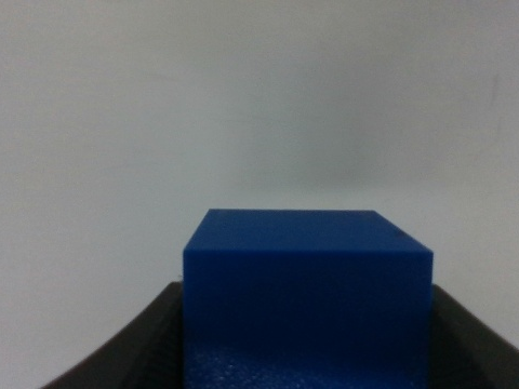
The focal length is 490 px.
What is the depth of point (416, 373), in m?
0.107
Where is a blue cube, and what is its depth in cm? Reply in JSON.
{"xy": [307, 280], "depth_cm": 11.2}
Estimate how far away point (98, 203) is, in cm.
21.0
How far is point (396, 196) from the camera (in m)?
0.227
